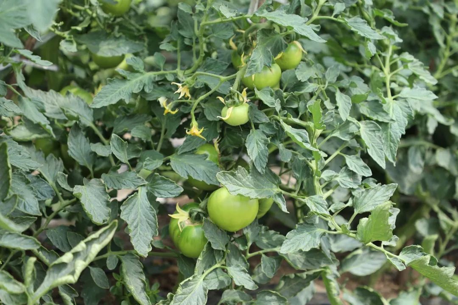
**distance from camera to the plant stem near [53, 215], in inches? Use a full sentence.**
From the lens, the plant stem near [53, 215] is about 32.0 in away.

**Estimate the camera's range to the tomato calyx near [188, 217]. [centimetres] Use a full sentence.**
Measured from the camera, the tomato calyx near [188, 217] is 81.8 cm away.

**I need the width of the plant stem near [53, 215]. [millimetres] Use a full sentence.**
The real-world width of the plant stem near [53, 215] is close to 5 mm.

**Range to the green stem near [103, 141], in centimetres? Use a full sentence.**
The camera sees the green stem near [103, 141] at a depth of 90.6 cm.

